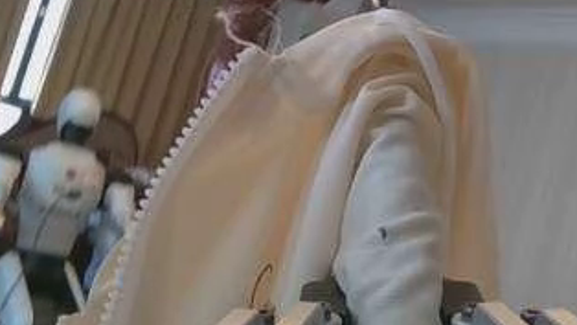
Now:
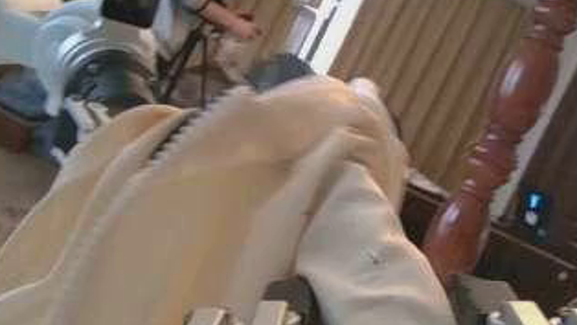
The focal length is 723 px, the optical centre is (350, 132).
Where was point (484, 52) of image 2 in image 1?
[207, 42]
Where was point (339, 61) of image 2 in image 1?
[54, 68]
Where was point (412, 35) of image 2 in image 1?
[130, 35]
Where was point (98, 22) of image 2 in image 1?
out of view
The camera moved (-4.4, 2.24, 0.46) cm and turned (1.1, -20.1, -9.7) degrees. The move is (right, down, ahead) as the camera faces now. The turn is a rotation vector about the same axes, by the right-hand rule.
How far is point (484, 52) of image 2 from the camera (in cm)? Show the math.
In image 1: (207, 42)
Lens distortion: small
With the camera's turn undone = (207, 42) rotated by (-1.1, 20.1, 9.7) degrees = (478, 55)
Shift in x = 478 - 484 = -6 px, too small to triangulate
Depth by eye ≈ 553.9 cm
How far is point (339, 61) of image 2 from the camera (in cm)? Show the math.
In image 1: (54, 68)
Lens distortion: small
With the camera's turn undone = (54, 68) rotated by (-1.1, 20.1, 9.7) degrees = (334, 61)
Shift in x = 334 - 339 = -5 px, too small to triangulate
Depth by eye ≈ 525.3 cm
